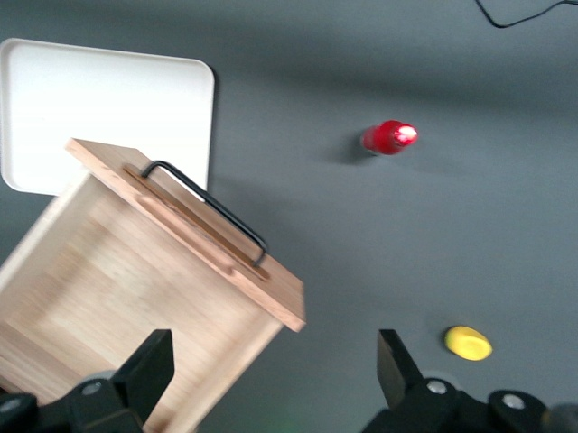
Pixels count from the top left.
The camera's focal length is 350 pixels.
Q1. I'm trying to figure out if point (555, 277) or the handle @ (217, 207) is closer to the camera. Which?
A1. handle @ (217, 207)

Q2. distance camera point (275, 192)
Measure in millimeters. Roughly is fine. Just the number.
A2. 652

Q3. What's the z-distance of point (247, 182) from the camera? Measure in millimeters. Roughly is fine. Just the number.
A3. 649

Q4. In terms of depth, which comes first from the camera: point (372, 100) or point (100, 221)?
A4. point (100, 221)

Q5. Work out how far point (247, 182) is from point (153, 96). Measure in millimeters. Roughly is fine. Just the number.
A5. 226

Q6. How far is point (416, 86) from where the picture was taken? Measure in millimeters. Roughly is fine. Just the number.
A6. 618

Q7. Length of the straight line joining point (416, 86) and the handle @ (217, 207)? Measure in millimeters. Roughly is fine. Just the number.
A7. 443

